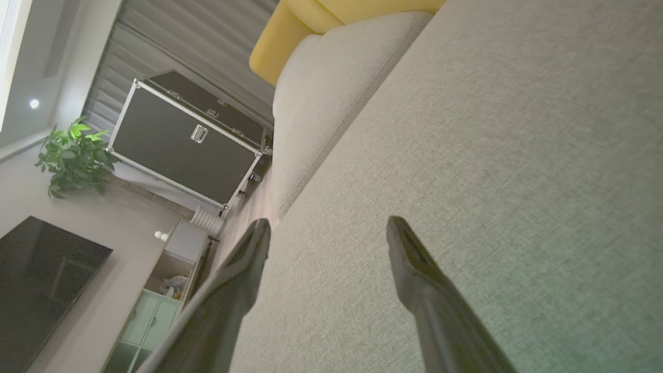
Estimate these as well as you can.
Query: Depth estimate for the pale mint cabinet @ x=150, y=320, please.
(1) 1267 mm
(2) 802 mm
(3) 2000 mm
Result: 3
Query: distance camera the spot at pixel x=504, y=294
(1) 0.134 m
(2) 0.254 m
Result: 1
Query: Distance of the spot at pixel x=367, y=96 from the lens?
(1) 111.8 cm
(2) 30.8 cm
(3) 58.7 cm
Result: 3
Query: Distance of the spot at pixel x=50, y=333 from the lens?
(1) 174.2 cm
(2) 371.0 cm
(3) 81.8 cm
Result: 1
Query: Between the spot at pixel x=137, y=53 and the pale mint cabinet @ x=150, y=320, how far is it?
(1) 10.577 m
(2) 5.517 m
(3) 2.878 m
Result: 3
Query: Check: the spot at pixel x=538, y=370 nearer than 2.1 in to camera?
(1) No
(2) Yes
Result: 1
